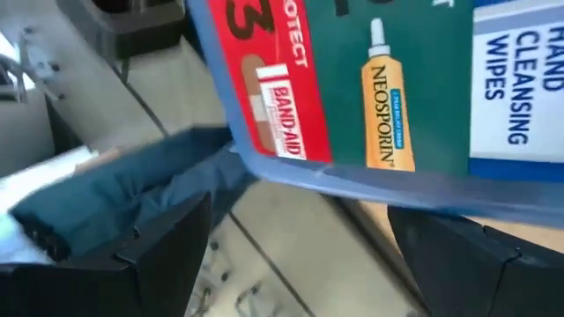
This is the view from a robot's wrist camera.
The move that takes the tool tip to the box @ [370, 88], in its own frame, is 0.015 metres right, 0.045 metres up and 0.012 metres back.
